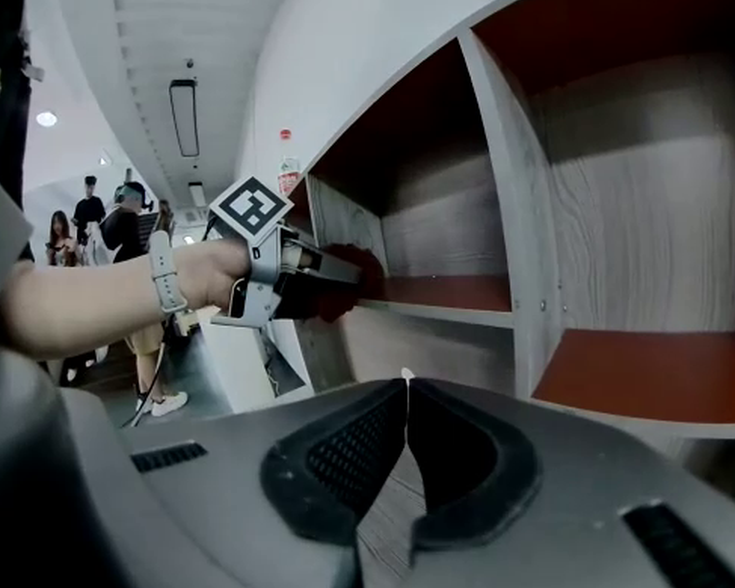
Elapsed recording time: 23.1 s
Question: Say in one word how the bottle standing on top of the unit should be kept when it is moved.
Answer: Upright

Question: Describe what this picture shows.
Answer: A person's arm holds a gripper device with a dark red item by a wooden shelving unit, while several people stand in the background and another gripper's jaws fill the foreground.

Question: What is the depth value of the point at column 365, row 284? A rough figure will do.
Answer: 0.31 meters

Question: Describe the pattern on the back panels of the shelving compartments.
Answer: They have a grey wood-grain pattern.

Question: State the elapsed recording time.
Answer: 23.1 seconds

